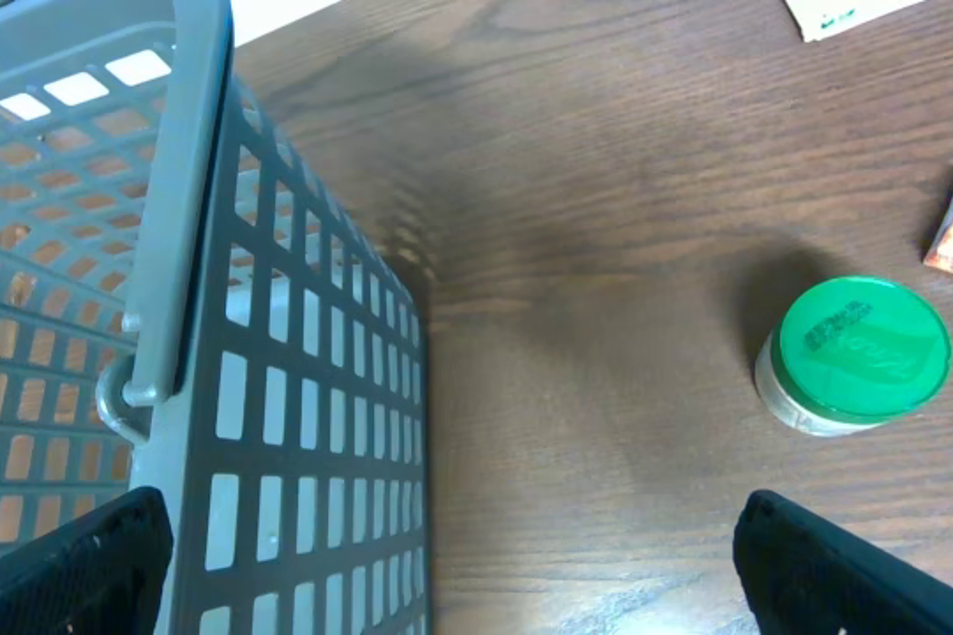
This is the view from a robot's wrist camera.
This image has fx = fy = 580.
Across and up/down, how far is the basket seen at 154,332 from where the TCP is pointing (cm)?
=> left by 6.7 cm, then up by 1.2 cm
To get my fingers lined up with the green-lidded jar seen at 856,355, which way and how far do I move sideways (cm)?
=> right by 17.8 cm
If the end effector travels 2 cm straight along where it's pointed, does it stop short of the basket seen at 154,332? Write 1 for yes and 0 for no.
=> 1
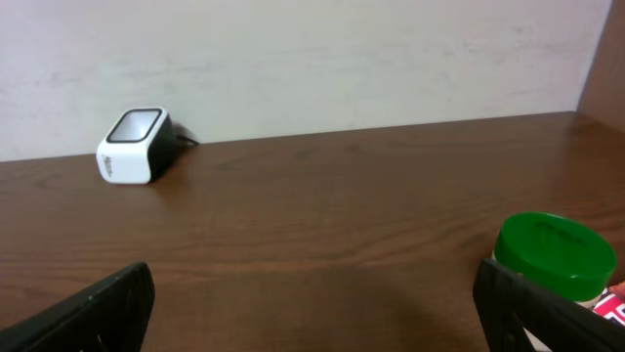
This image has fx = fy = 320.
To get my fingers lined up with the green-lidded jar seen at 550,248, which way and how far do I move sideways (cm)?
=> right by 15.3 cm
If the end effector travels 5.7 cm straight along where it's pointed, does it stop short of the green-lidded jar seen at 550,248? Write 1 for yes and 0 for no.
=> 1
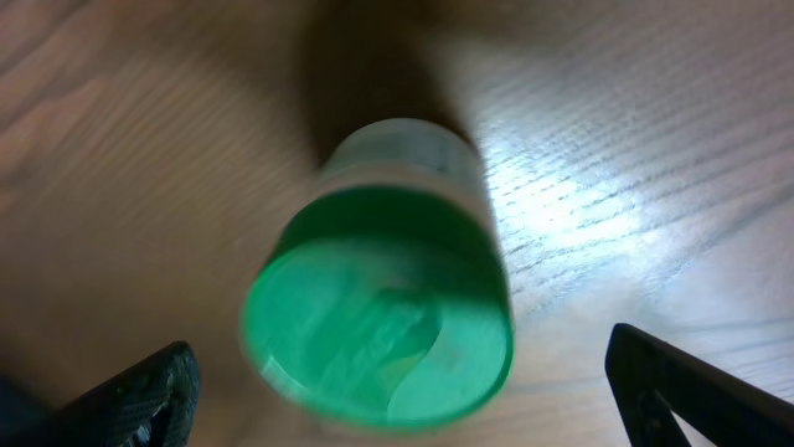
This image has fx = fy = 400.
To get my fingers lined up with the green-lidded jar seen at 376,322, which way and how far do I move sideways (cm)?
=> left by 0.4 cm
